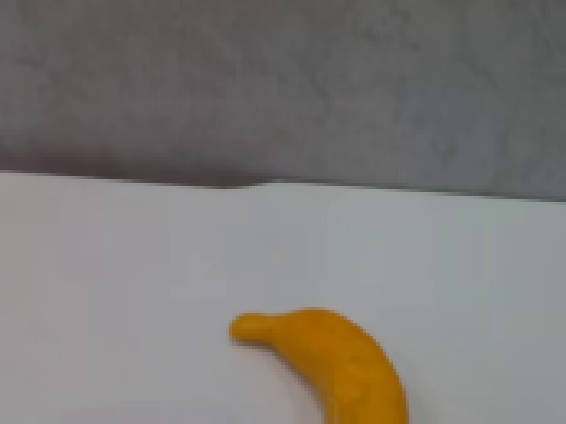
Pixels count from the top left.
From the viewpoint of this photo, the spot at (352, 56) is 0.443 m away.
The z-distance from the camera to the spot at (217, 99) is 0.483 m.
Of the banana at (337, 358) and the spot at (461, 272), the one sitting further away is the spot at (461, 272).
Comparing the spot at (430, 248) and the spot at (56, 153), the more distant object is the spot at (56, 153).
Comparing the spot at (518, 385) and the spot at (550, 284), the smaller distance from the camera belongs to the spot at (518, 385).
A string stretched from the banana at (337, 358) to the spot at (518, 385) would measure 0.120 m.
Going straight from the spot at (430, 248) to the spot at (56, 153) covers 0.375 m.
